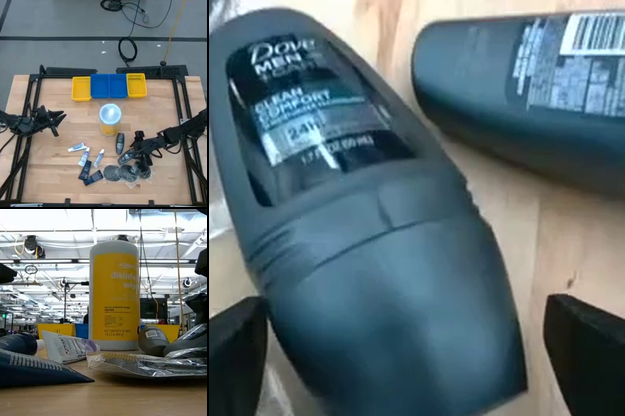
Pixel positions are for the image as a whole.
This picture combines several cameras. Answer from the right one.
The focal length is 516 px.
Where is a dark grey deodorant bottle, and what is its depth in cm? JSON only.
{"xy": [360, 305], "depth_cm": 8.8}
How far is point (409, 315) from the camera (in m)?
0.09
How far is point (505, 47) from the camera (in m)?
0.12
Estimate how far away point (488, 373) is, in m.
0.09
